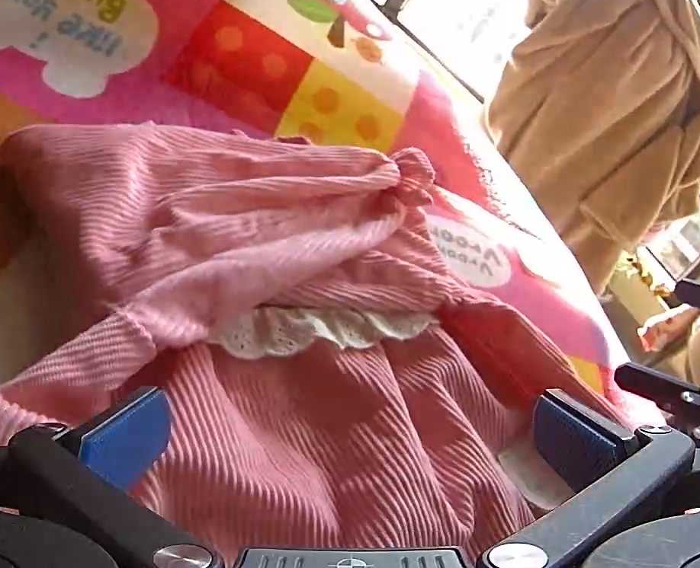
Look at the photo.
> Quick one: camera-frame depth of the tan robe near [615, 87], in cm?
87.6 centimetres
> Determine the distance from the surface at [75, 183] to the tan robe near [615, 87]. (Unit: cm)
92.3 centimetres
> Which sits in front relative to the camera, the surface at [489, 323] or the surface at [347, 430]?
the surface at [347, 430]
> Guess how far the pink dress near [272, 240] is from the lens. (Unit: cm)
27.2 centimetres
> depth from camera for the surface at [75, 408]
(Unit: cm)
16.7 centimetres
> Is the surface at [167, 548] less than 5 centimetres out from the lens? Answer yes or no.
no
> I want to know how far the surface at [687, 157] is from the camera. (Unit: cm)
91.9 centimetres
